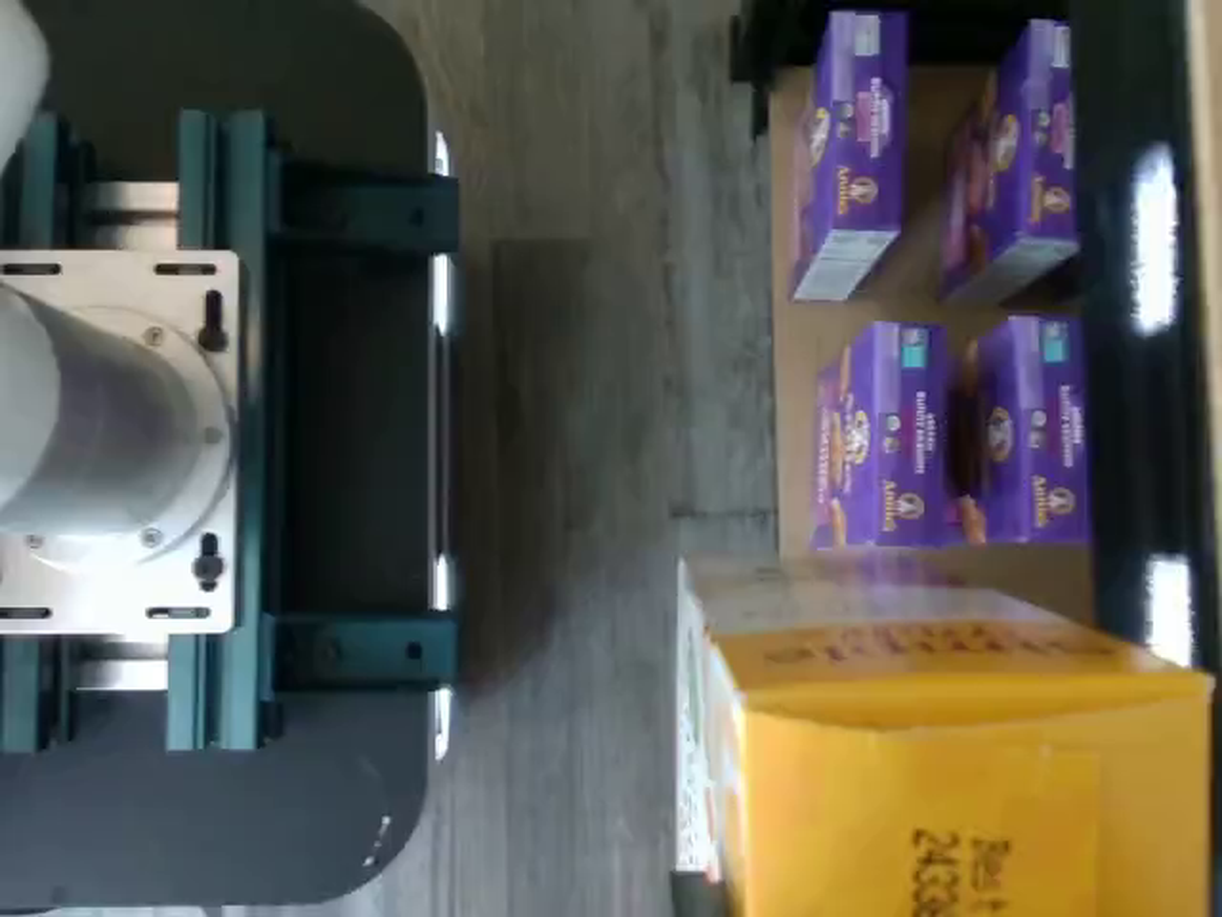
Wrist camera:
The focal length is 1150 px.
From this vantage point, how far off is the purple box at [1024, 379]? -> 28.2 inches
